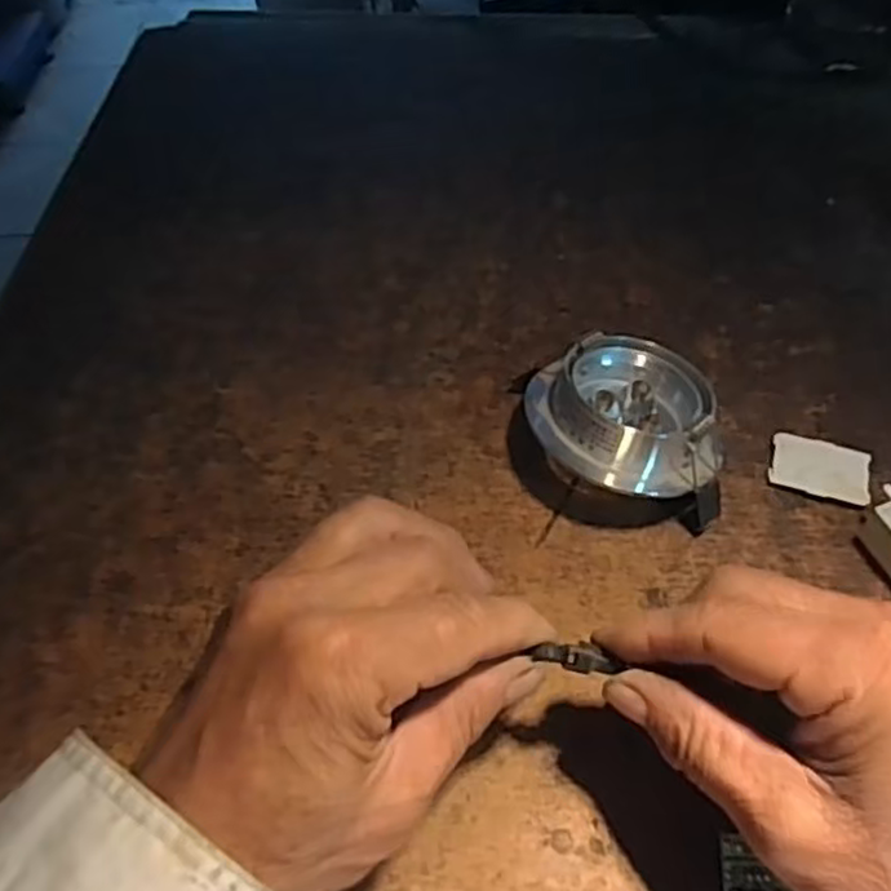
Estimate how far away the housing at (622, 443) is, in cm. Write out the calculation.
Edge pixels: (523, 413), (717, 413)
Real size ≈ 8.1 cm
Apparent size = 717 - 523 = 194 px
Focal length ≈ 860 px
Depth = focal length · real size / apparent size = 860 · 8.1 / 194 = 35.9 cm
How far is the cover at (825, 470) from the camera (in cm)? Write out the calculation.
Edge pixels: (771, 458), (869, 480)
Real size ≈ 4.2 cm
Apparent size = √((869 - 771)² + (480 - 458)²) = 100 px
Depth = focal length · real size / apparent size = 860 · 4.2 / 100 = 36.1 cm
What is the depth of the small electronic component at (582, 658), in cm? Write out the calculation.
Edge pixels: (527, 649), (627, 667)
Real size ≈ 3.2 cm
Apparent size = √((627 - 527)² + (667 - 649)²) = 102 px
Depth = focal length · real size / apparent size = 860 · 3.2 / 102 = 27.0 cm
